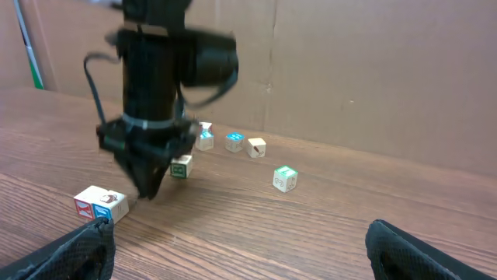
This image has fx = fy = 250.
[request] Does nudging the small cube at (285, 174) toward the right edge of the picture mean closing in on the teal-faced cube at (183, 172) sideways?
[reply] no
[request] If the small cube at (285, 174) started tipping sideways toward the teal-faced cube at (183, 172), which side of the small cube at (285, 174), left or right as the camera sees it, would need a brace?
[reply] left
